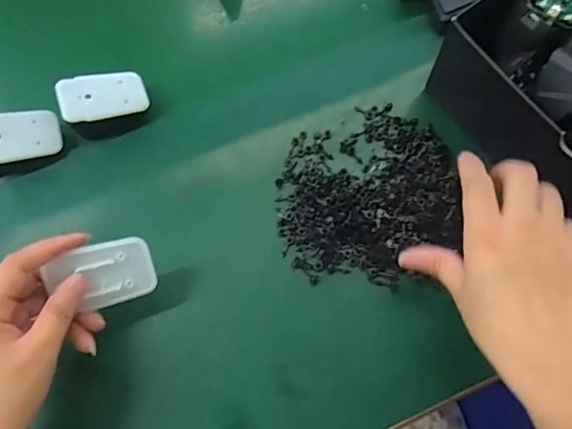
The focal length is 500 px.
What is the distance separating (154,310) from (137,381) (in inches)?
2.00

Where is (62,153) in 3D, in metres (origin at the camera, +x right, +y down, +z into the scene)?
(-0.188, -0.052, 0.412)

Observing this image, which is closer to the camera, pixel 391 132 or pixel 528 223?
pixel 528 223

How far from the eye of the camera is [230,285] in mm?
379

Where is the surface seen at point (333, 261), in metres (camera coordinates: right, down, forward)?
(0.036, 0.036, 0.383)

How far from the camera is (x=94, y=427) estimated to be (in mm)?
347

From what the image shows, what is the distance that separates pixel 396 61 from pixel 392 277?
200mm

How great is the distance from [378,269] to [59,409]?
24.8 cm

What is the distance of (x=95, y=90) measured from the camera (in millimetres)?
404

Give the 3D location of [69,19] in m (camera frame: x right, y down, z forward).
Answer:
(-0.369, -0.332, 0.824)

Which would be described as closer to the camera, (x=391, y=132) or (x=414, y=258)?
(x=414, y=258)

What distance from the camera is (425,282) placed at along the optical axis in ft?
1.227

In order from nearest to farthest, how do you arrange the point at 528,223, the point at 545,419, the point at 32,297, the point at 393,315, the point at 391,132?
the point at 545,419 < the point at 528,223 < the point at 32,297 < the point at 393,315 < the point at 391,132

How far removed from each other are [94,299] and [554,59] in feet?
1.141

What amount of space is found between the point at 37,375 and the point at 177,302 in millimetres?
111

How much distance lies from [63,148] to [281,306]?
0.735 ft

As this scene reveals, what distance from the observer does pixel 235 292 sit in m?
0.379

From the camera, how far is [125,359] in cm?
36.3

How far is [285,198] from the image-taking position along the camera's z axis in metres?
0.400

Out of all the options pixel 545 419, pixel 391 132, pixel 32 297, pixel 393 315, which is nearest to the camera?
pixel 545 419

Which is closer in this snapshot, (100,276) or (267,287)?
(100,276)

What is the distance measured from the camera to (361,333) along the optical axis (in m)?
0.374

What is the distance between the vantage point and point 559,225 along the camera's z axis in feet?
0.981
